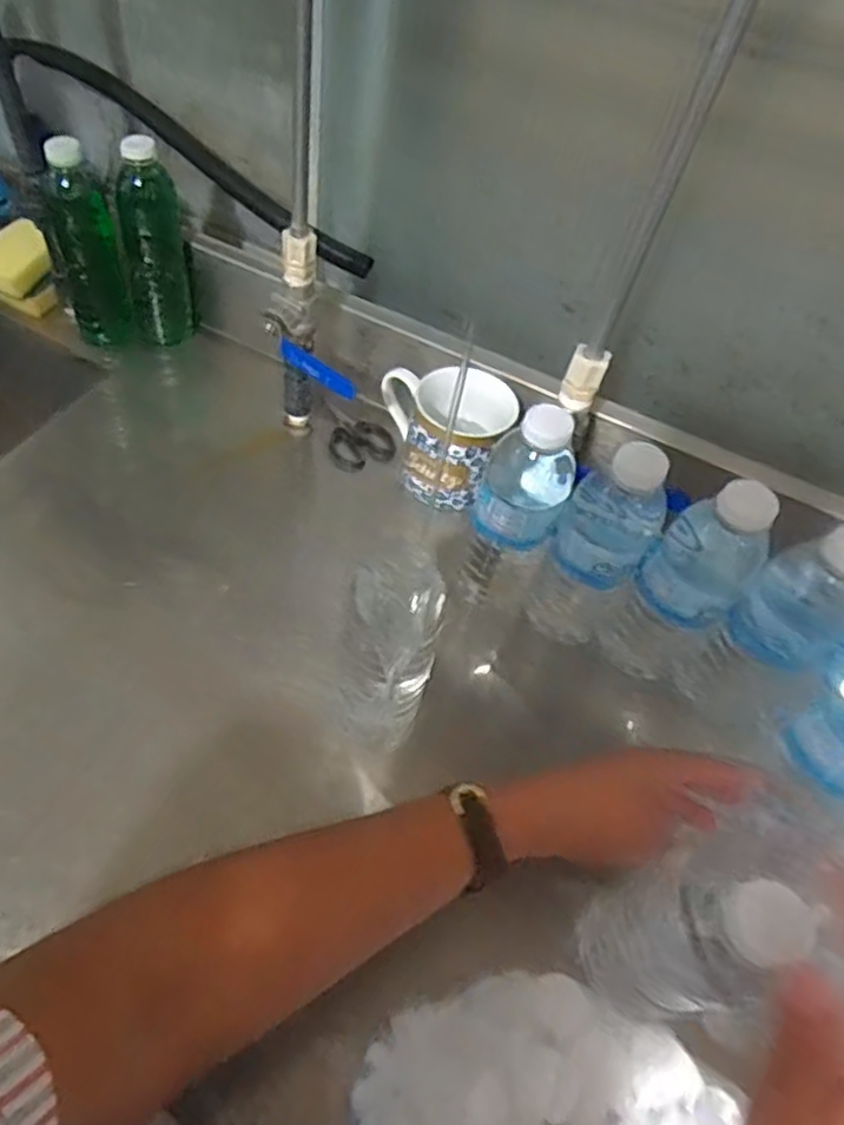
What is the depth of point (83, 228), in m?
0.714
